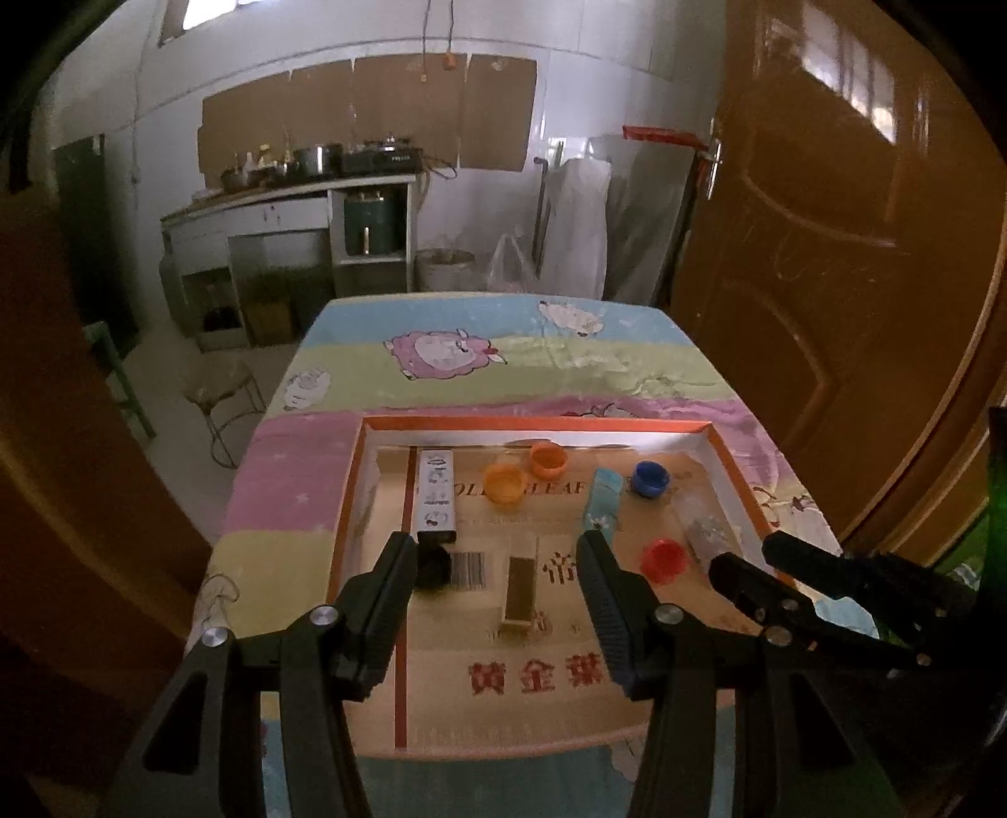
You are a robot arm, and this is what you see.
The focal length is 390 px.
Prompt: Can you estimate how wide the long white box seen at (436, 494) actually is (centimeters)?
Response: 2.7 cm

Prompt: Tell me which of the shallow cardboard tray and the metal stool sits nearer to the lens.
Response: the shallow cardboard tray

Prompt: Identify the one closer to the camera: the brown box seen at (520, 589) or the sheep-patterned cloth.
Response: the brown box

